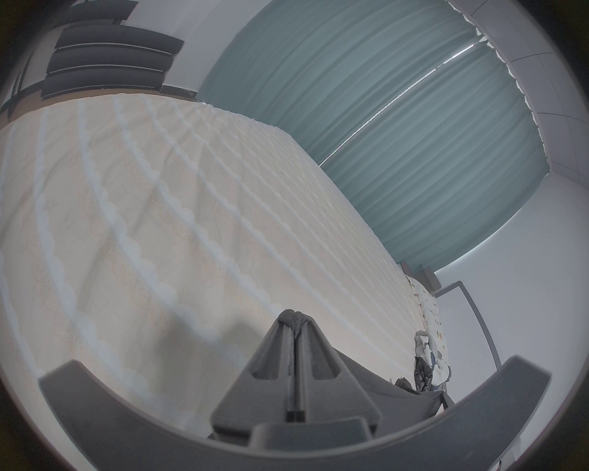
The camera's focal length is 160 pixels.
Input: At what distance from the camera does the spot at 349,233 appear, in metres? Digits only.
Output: 0.622
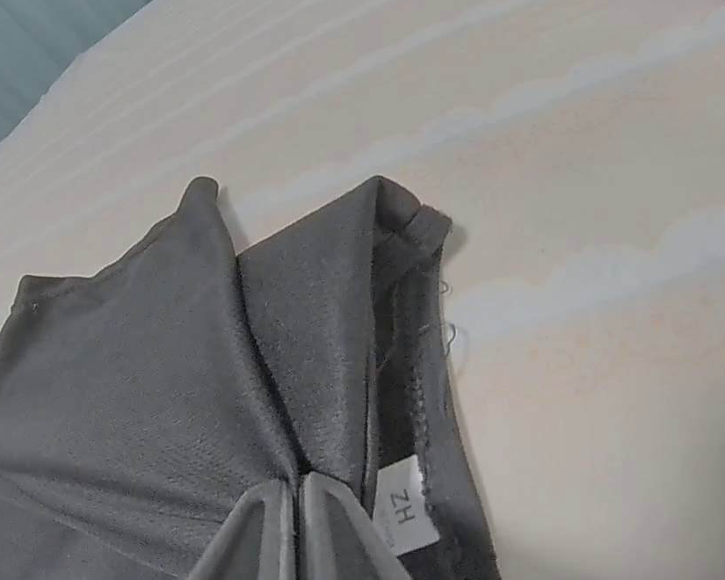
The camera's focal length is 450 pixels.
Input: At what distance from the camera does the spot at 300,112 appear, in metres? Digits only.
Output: 0.217
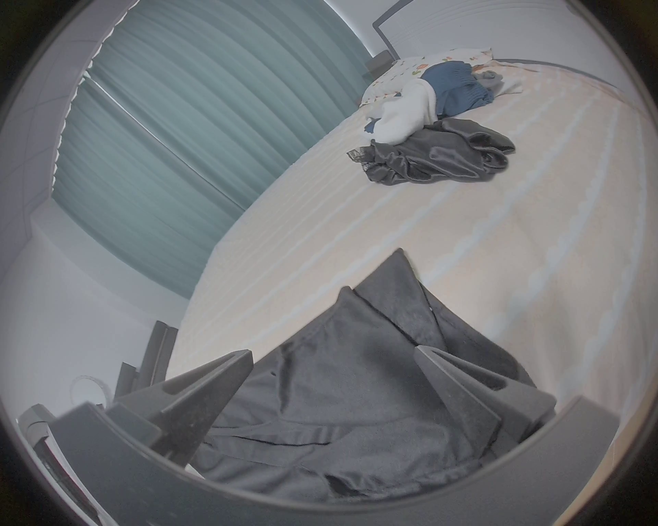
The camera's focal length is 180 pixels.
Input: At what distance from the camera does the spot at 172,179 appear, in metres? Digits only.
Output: 1.160
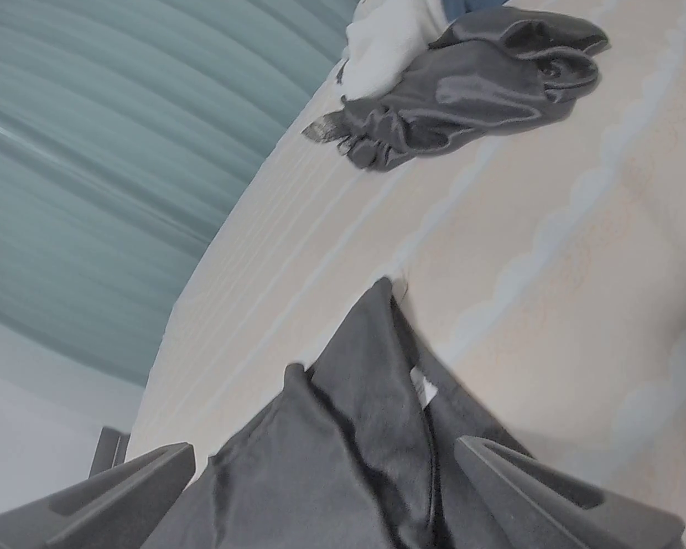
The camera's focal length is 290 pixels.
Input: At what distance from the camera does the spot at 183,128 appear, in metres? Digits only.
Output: 1.258
